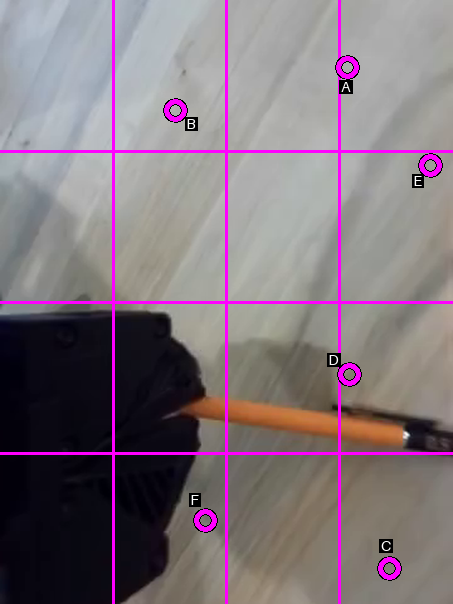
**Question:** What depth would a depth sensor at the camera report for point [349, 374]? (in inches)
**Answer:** 9.1

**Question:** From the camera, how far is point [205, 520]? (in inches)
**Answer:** 10.4

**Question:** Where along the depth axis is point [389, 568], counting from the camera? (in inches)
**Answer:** 8.3

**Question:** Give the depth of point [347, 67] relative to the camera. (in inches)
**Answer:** 9.8

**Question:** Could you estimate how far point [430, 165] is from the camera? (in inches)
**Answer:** 8.7

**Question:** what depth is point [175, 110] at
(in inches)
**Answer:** 12.1

